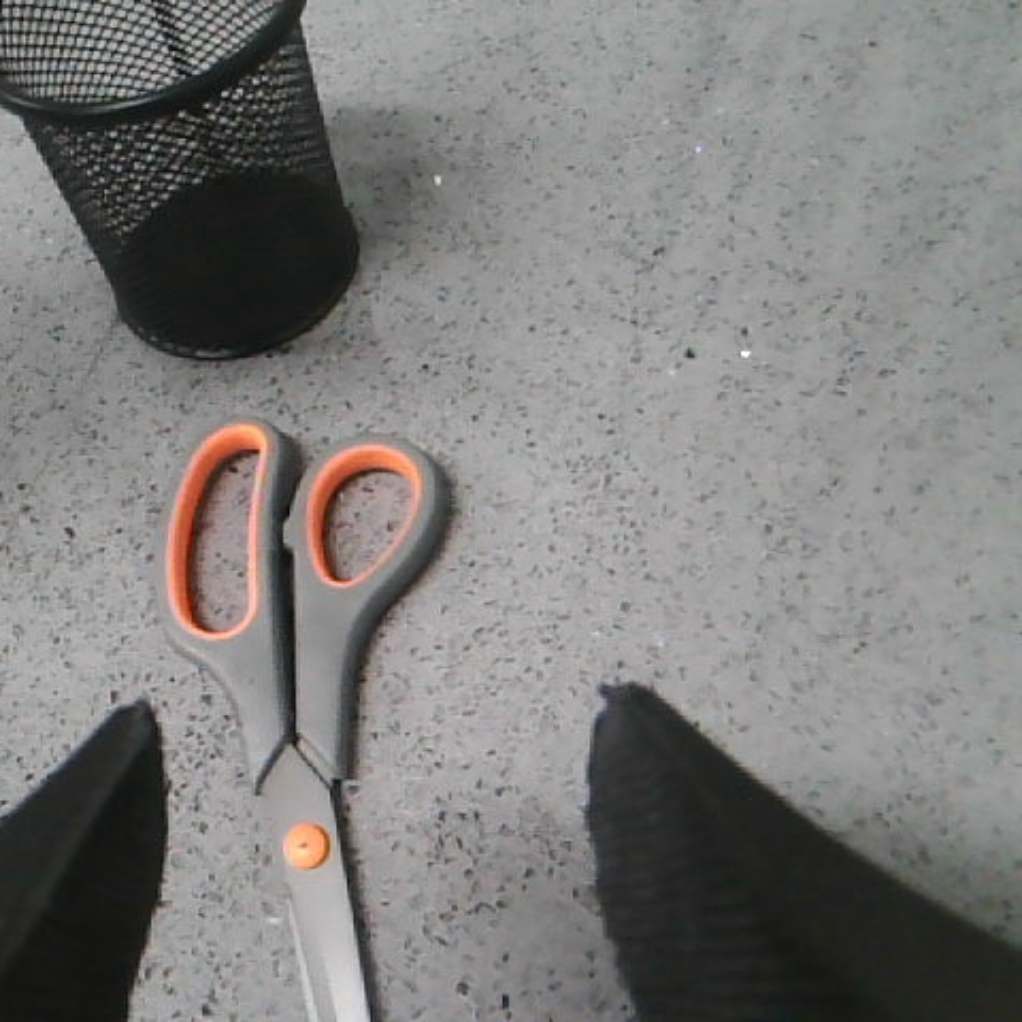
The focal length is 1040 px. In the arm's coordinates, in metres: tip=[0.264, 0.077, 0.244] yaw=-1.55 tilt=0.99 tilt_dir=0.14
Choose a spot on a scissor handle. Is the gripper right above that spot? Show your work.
Scissor handle: at (337, 607)
Going straight down, the gripper lands at: (506, 985)
Gap right in the picture ≈ -0.032 m
Gap up in the picture ≈ 0.086 m
Picture right, in the arm's axes = (cos(yaw), sin(yaw)) = (cos(-1.55), sin(-1.55)) = (0.021, -1.000)
Picture up, in the arm's axes = (-sin(yaw), cos(yaw)) = (1.000, 0.021)
Move = gap right * picture right + gap up * picture up = -0.032 * (0.021, -1.000) + 0.086 * (1.000, 0.021) = (0.085, 0.034) m
Target = tip + move = (0.264, 0.077) + (0.085, 0.034) = (0.349, 0.111) m
Distance to move = sqrt(0.085^2 + 0.034^2) = 0.092 m
Lined up (within 0.02 m)? 0.092 >= 0.02, so no
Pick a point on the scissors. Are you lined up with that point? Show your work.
Scissors: at (284, 665)
Going straight down, the gripper lands at: (506, 985)
Gap right in the picture ≈ -0.047 m
Gap up in the picture ≈ 0.072 m
Picture right, in the arm's axes = (cos(yaw), sin(yaw)) = (cos(-1.55), sin(-1.55)) = (0.021, -1.000)
Picture up, in the arm's axes = (-sin(yaw), cos(yaw)) = (1.000, 0.021)
Move = gap right * picture right + gap up * picture up = -0.047 * (0.021, -1.000) + 0.072 * (1.000, 0.021) = (0.071, 0.049) m
Target = tip + move = (0.264, 0.077) + (0.071, 0.049) = (0.335, 0.126) m
Distance to move = sqrt(0.071^2 + 0.049^2) = 0.086 m
Lined up (within 0.02 m)? 0.086 >= 0.02, so no
